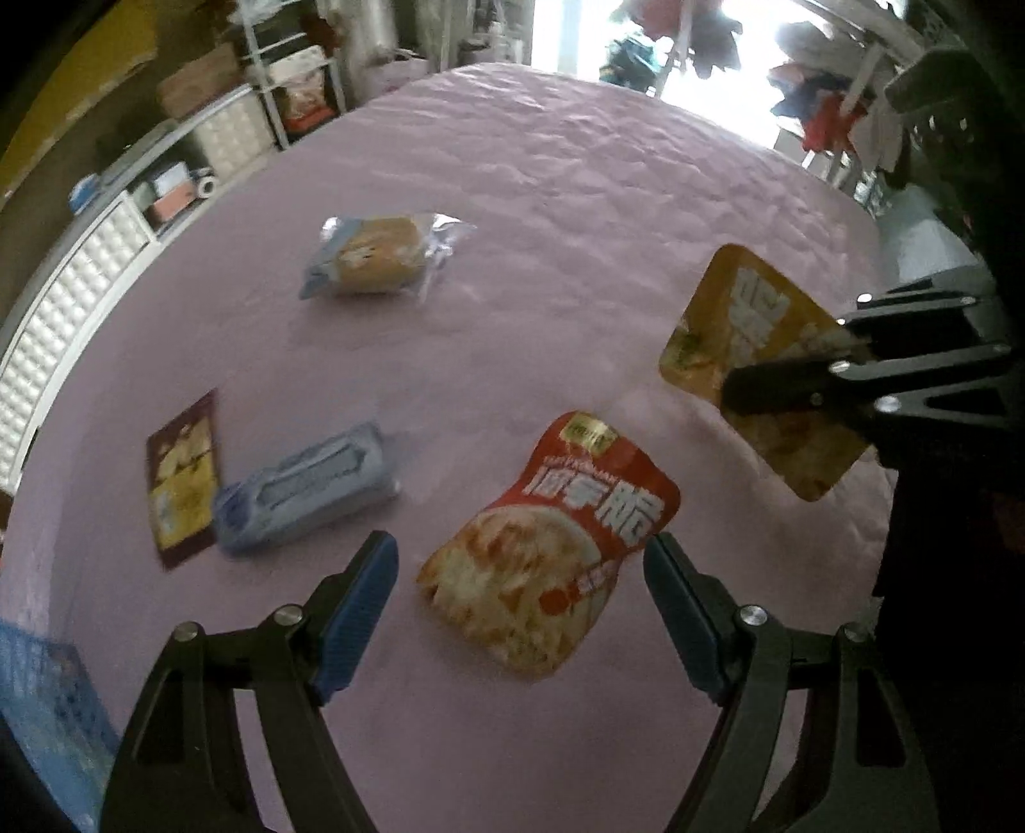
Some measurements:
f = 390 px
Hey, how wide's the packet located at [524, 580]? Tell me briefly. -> Maybe 5.1 cm.
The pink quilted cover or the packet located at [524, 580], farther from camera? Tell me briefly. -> The pink quilted cover, I'd say.
